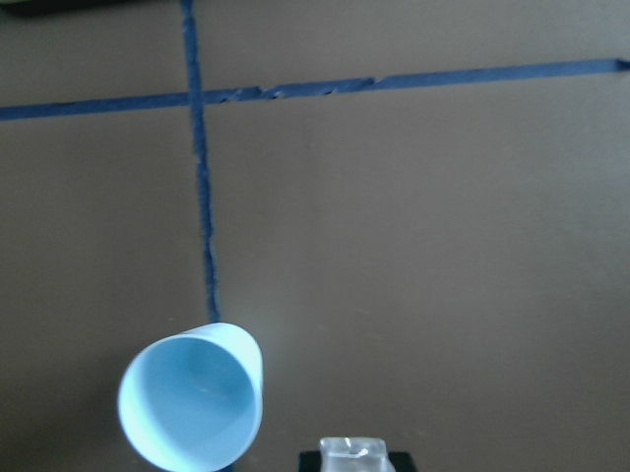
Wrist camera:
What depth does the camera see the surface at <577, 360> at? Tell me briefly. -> Roughly 324 mm.
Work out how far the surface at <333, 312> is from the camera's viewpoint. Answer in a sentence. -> That's 328 mm.
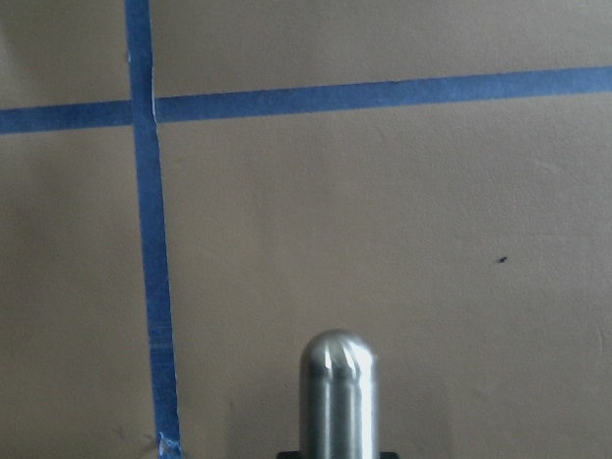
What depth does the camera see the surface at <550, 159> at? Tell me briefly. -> Roughly 177 mm.
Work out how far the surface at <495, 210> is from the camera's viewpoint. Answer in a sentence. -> That's 178 mm.
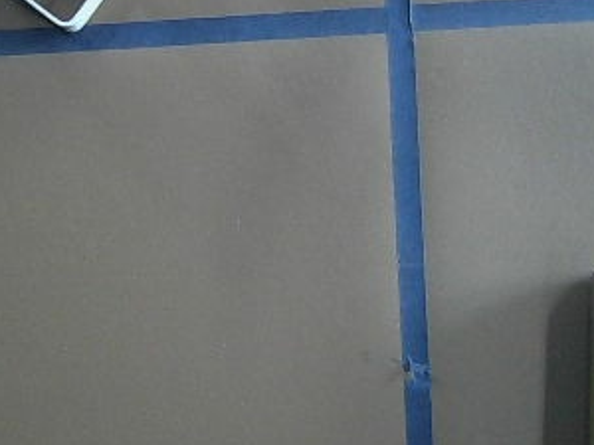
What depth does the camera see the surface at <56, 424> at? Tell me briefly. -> Roughly 343 mm.
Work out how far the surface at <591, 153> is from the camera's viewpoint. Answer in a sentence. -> That's 355 mm.
